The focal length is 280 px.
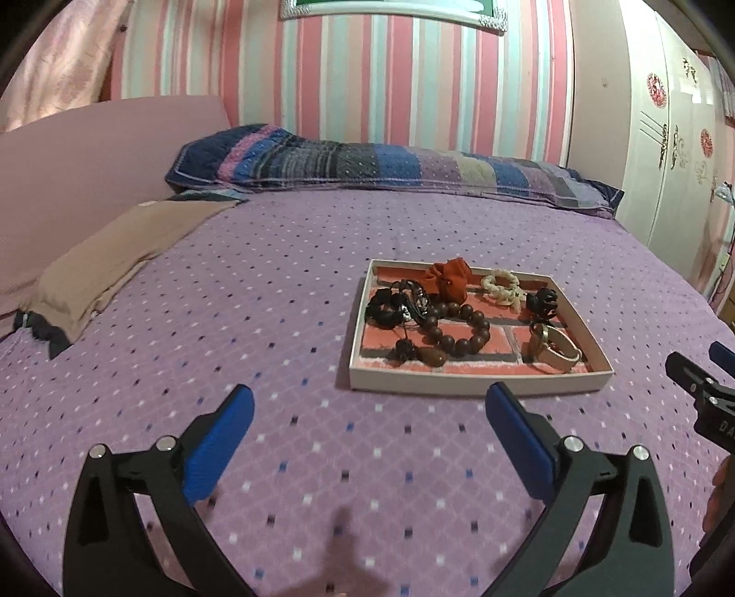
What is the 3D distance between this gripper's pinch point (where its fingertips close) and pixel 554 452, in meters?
0.089

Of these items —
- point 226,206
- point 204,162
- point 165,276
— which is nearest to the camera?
point 165,276

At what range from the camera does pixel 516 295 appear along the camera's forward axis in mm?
419

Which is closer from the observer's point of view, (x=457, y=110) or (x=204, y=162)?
(x=204, y=162)

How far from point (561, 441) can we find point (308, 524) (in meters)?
0.197

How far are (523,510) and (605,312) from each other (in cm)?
44.5

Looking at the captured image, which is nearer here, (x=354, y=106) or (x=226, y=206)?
(x=226, y=206)

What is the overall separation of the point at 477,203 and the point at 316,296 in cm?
78.9

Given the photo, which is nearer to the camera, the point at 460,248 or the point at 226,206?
the point at 460,248

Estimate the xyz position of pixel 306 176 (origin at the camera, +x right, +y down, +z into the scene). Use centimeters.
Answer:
(-24.0, -49.0, 102.0)

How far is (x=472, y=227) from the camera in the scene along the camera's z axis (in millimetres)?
716

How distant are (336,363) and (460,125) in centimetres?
168.8

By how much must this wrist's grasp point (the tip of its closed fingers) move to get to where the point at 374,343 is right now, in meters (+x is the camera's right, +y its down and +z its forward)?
(0.009, 0.018, 0.218)

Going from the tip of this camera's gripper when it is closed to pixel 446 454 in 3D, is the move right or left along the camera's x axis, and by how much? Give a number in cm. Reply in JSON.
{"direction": "right", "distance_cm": 7.2}

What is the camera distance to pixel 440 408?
0.268 meters

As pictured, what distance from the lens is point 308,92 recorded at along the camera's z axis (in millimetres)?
1332

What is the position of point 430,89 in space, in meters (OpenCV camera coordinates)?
(0.371, -1.251, 1.297)

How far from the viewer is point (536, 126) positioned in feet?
4.392

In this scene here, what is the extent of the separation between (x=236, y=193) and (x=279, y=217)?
0.417 metres

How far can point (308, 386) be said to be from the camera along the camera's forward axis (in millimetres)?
288

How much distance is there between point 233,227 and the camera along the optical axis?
2.254ft

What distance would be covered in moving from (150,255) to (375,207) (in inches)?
25.75

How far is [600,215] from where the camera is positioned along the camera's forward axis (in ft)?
3.413

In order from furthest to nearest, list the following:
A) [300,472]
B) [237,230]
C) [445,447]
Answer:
[237,230] > [445,447] > [300,472]

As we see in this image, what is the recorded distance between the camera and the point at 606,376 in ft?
0.821

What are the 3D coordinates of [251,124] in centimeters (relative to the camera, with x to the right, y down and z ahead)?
(-68.4, -104.6, 133.2)

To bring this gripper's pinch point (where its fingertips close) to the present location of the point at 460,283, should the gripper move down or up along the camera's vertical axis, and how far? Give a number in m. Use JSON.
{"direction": "up", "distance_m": 0.060}
